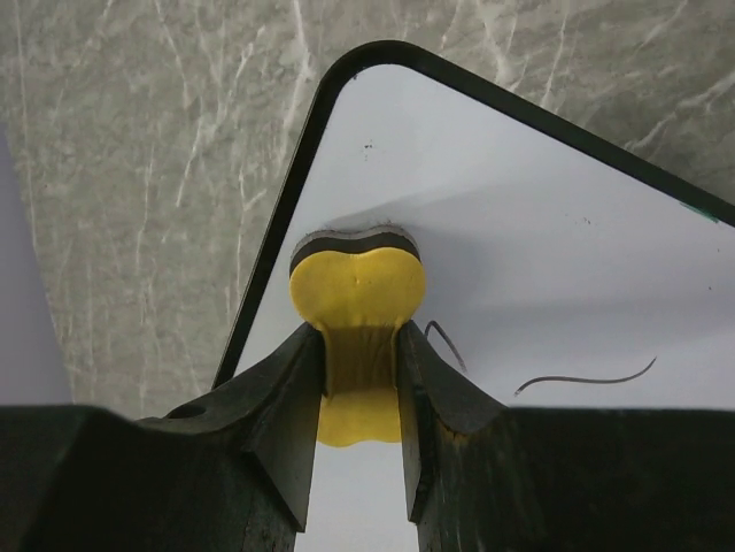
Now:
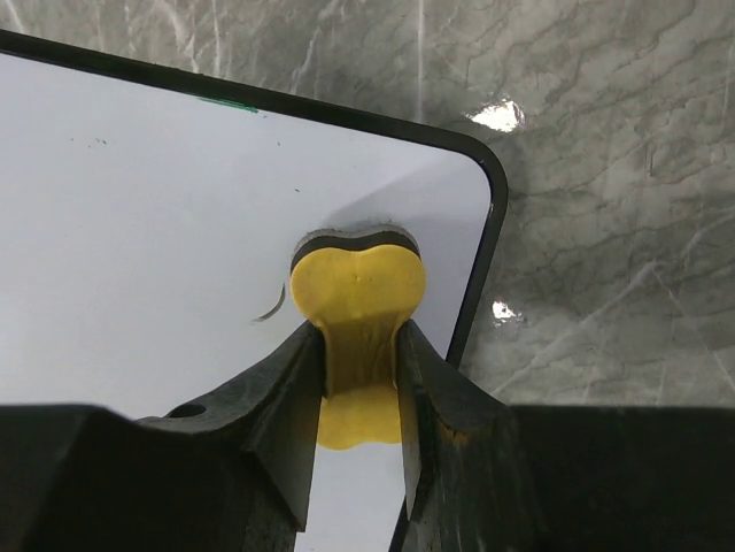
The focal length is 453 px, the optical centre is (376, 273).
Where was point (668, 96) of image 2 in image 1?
out of view
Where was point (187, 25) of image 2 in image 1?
[515, 71]
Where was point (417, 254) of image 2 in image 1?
moved
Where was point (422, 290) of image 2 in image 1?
moved
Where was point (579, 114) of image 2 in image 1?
out of view
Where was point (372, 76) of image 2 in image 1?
[720, 169]
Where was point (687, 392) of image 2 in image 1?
out of view
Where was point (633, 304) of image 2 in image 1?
out of view
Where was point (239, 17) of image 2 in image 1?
[581, 80]
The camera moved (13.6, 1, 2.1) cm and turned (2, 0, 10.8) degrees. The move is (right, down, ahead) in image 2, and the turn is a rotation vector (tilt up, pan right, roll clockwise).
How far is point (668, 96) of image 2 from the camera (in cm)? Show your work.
In image 1: out of view, so can't triangulate
Depth by eye ≈ 12.7 cm
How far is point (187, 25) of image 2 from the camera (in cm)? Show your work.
In image 1: (515, 71)
Lens distortion: small
With the camera's turn undone = (515, 71) rotated by (-2, 0, -10.8) degrees = (475, 68)
Parallax in x = 475 - 187 = 288 px
Pixels from centre = 475 - 376 = 99 px
Depth = (focal length · move right - pixels from centre · move ahead) / parallax = (453 · 13.6 - 99 · 2.1) / 288 = (6160.8 - 207.9) / 288 = 5952.9 / 288 = 20.7 cm
